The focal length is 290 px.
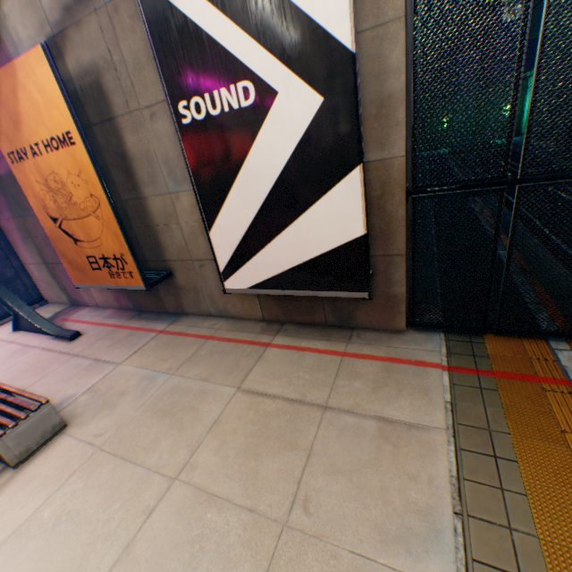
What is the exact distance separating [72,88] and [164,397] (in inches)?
247

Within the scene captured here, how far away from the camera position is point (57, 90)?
188 inches

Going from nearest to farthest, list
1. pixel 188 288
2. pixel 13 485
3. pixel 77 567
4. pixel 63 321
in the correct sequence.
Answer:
pixel 77 567
pixel 13 485
pixel 188 288
pixel 63 321

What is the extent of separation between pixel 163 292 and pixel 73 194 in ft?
9.41

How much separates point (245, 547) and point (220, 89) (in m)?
5.22

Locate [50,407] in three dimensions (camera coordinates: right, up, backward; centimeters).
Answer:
(-365, -188, -444)

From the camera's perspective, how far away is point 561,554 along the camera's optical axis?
2373mm

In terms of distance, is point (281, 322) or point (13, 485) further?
point (281, 322)

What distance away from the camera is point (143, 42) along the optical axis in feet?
15.5

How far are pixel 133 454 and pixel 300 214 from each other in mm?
4087

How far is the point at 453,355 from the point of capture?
15.0ft

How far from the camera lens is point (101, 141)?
601cm

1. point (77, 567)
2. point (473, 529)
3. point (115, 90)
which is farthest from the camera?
point (115, 90)

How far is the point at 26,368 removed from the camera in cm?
651

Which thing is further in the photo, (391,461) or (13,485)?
(13,485)

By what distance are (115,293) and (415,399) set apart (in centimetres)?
821

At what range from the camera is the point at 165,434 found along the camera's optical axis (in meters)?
4.16

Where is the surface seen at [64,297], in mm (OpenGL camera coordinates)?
(-7493, -378, -9688)

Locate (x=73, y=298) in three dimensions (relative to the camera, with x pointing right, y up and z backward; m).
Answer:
(-7.06, -0.43, -9.51)

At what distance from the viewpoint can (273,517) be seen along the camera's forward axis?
9.75ft

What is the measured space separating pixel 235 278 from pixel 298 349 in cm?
176

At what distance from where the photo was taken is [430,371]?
4.34 metres

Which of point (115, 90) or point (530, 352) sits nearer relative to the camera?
point (530, 352)
